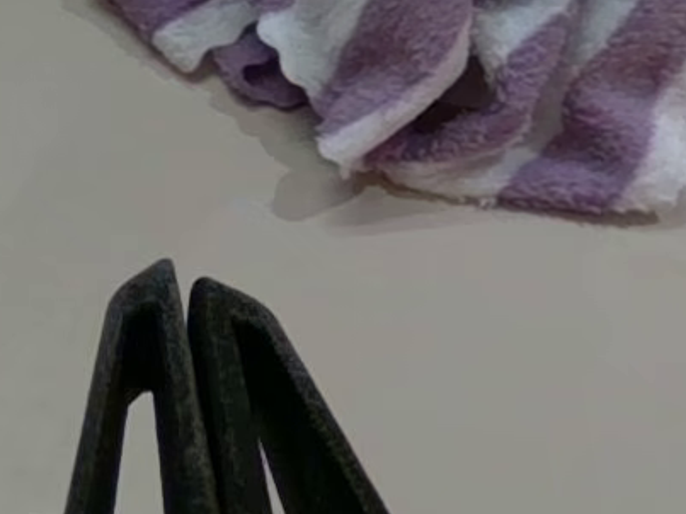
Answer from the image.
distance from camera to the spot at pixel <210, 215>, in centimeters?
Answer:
Approximately 27.9 cm.
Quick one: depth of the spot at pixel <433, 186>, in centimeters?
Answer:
Estimated at 28.7 cm.
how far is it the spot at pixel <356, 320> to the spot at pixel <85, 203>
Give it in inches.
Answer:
3.0 in or so.
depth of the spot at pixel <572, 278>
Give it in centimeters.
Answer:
Its depth is about 27.6 cm.
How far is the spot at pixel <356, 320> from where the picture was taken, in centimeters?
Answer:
The spot at pixel <356, 320> sits about 26.2 cm away.
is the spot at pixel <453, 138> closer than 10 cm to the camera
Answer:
nope
